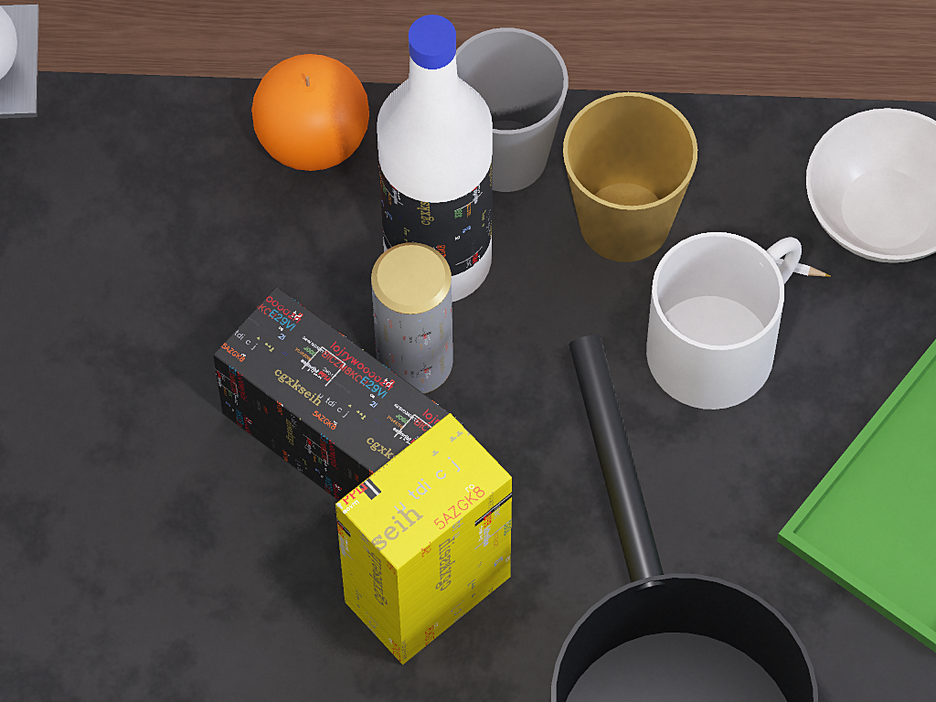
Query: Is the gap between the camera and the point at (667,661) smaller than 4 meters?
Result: yes
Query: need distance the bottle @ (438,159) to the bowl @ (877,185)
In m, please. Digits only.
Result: 0.38
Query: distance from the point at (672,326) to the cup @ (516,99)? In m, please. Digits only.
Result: 0.24
